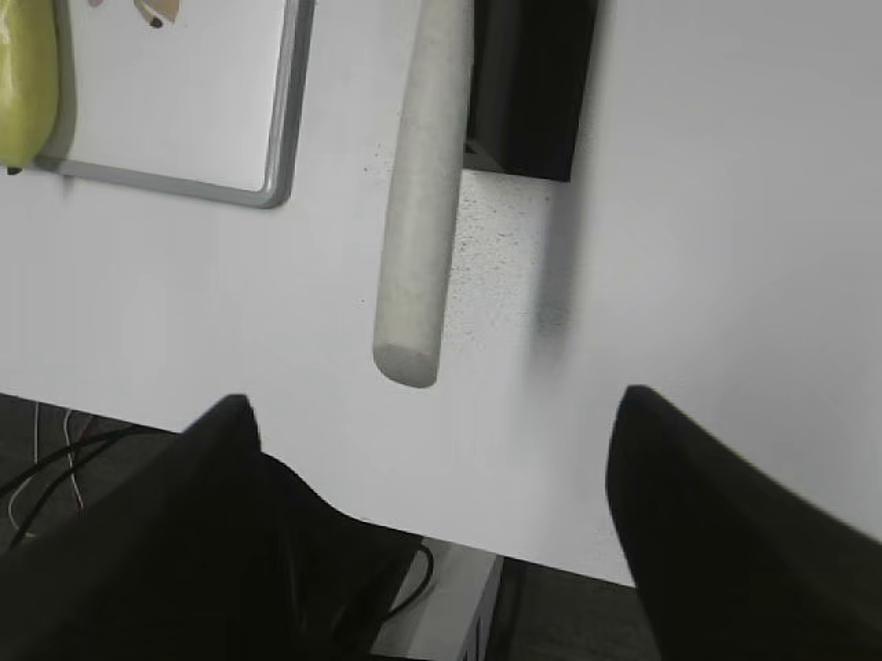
> Looking through the gripper camera, what's the vertical distance between the gripper's aim line and the pale speckled knife handle in inches? Leave out the unit. Count down as positive.
-1.0
> Robot self-check: advance 4.4 in in gripper direction; still short of the pale speckled knife handle? Return a boolean.
False
